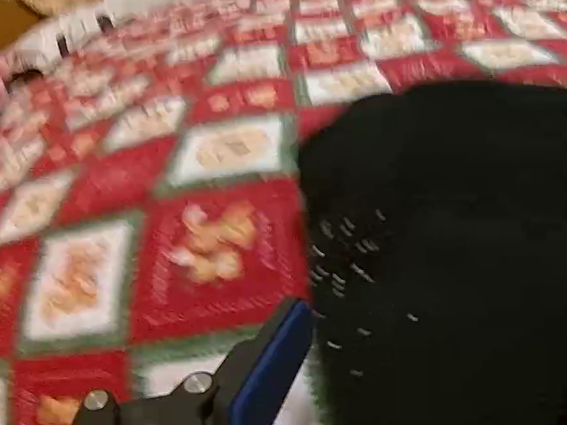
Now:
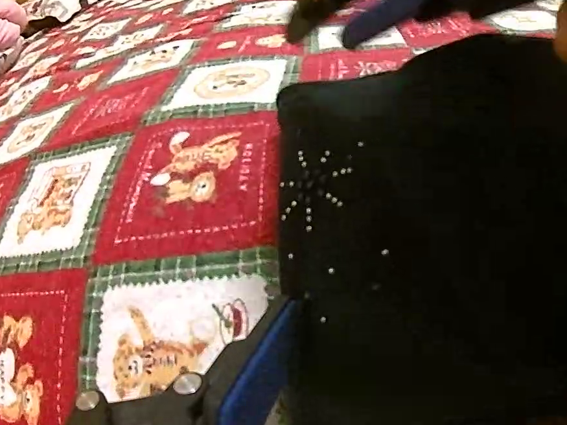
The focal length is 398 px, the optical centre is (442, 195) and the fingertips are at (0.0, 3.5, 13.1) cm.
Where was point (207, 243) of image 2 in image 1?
[244, 322]
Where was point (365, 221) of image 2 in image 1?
[391, 288]
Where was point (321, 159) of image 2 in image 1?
[341, 228]
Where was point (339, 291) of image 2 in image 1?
[369, 344]
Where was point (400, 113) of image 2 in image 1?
[409, 167]
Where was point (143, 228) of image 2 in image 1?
[177, 309]
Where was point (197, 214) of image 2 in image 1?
[229, 293]
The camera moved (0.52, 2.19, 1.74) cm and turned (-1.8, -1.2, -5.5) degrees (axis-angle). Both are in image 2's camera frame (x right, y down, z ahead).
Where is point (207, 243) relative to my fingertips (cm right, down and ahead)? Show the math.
Match in image 1: (244, 322)
Lens distortion: too large to triangulate
Estimated depth ≈ 13.3 cm
Right of the camera ≈ -9.0 cm
Down from the camera ≈ 1.9 cm
Offset = (right, down, depth) − fingertips = (-9.0, 1.9, 13.3) − (0.0, 3.5, 13.1) = (-9.0, -1.6, 0.2) cm
Would closing now pinch that exact spot? no
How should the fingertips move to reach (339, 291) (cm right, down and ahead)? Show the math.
Match in image 1: (369, 344)
Lens distortion: too large to triangulate
Estimated depth ≈ 11.1 cm
Right of the camera ≈ -3.0 cm
Down from the camera ≈ 2.8 cm
Offset = (right, down, depth) − fingertips = (-3.0, 2.8, 11.1) − (0.0, 3.5, 13.1) = (-3.0, -0.7, -2.0) cm
Would closing now pinch that exact spot? maybe
